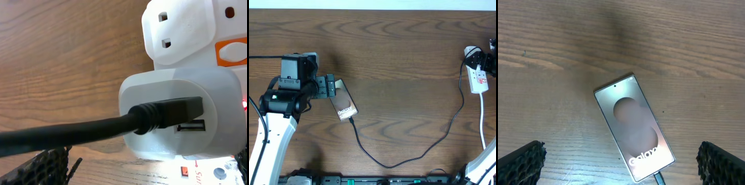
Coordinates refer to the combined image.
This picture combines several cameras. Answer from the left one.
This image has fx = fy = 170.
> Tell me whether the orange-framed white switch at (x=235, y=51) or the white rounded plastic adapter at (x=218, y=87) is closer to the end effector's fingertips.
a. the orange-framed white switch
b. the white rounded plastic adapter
b
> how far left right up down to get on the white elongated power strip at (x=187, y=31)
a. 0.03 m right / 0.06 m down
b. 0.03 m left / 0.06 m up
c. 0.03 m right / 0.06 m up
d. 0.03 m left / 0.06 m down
c
